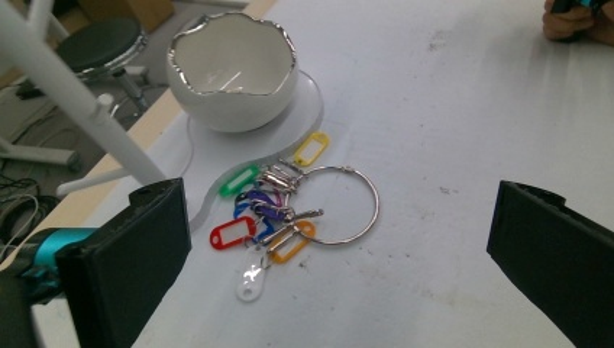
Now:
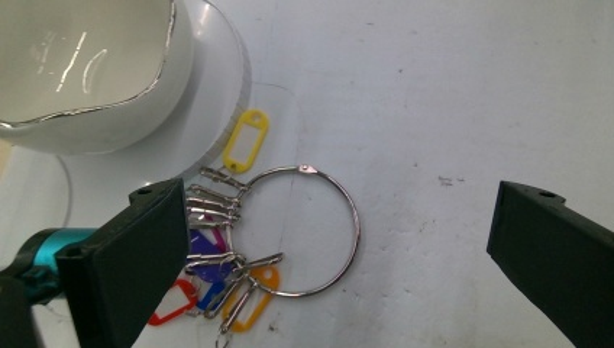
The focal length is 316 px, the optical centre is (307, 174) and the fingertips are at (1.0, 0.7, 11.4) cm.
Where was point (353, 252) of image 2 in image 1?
[371, 223]
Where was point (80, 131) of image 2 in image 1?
[226, 105]
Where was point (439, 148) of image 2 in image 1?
[442, 171]
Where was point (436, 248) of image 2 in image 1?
[433, 231]
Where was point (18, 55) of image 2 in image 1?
[202, 74]
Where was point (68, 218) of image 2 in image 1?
[186, 169]
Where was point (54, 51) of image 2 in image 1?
[217, 79]
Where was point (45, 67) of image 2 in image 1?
[210, 85]
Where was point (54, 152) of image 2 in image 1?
[197, 121]
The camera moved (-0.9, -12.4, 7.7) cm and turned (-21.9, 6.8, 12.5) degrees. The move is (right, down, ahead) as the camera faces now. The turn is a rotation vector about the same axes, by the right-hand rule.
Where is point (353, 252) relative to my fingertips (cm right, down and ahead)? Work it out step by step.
Same point in image 1: (371, 223)
Lens distortion: small
Corrected for the turn = (371, 223) rotated by (21.9, -6.8, -12.5) degrees = (329, 90)
Parallax in y = 90 - 252 = -162 px
Pixels from centre = 90 - 174 = -84 px
Depth = (focal length * move down - pixels from centre * move ahead) / parallax = (316 * (-12.4) - (-84) * 7.7) / (-162) = (-3918.4 - (-646.8)) / (-162) = -3271.6 / (-162) = 20.2 cm
Right of the camera = (x - centre x) * depth / focal length = (353 - 307) * 20.2 / 316 = 2.9 cm
Down from the camera = (y - centre y) * depth / focal length = (252 - 174) * 20.2 / 316 = 5.0 cm
From the fingertips = (right, down, depth) - fingertips = (2.9, 5.0, 20.2) - (1.0, 0.7, 11.4) = (1.9, 4.3, 8.8) cm
Would the fingertips close on that exact spot? no
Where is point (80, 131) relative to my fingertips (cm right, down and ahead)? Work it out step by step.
Same point in image 1: (226, 105)
Lens distortion: small
Corrected for the turn = (226, 105) rotated by (21.9, -6.8, -12.5) degrees = (135, -17)
Parallax in y = -17 - 131 = -148 px
Pixels from centre = -17 - 174 = -191 px
Depth = (focal length * move down - pixels from centre * move ahead) / parallax = (316 * (-12.4) - (-191) * 7.7) / (-148) = (-3918.4 - (-1470.7)) / (-148) = -2447.7 / (-148) = 16.5 cm
Right of the camera ~ -12.0 cm
Down from the camera ~ -2.3 cm
From the fingertips = (right, down, depth) - fingertips = (-12.0, -2.3, 16.5) - (1.0, 0.7, 11.4) = (-13.0, -3.0, 5.1) cm
Would the fingertips close on that exact spot? no
